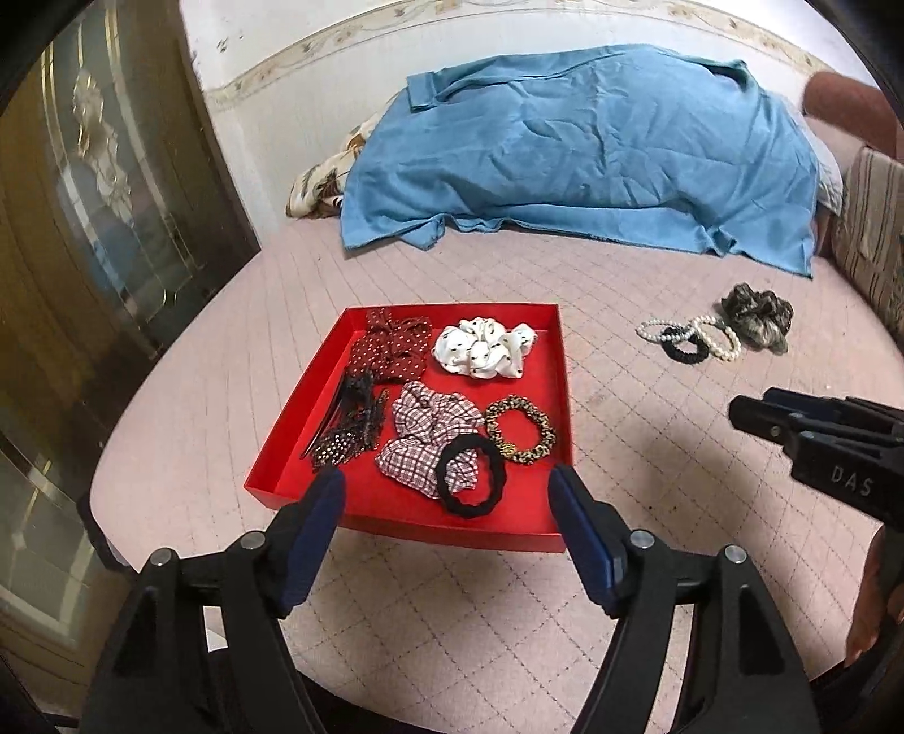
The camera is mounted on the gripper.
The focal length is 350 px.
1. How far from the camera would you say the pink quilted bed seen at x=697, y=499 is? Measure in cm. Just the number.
19.8
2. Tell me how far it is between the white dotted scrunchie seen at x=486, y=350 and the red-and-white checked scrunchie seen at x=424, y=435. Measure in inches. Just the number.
3.6
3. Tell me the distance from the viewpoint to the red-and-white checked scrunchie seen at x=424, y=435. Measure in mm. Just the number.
247
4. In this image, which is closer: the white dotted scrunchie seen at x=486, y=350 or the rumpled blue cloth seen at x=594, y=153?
white dotted scrunchie
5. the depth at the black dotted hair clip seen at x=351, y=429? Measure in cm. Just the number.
25.6
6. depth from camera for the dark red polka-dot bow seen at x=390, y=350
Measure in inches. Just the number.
12.9
